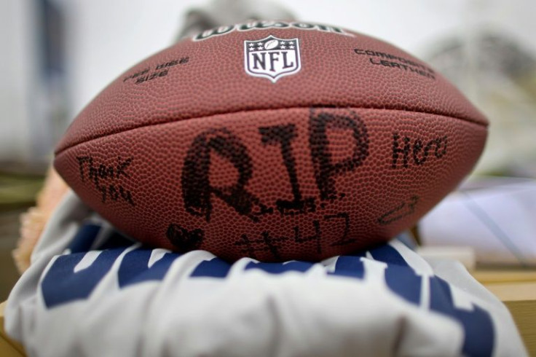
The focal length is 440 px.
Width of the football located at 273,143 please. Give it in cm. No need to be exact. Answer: I'd put it at 15 cm.
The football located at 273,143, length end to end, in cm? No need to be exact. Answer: around 28 cm
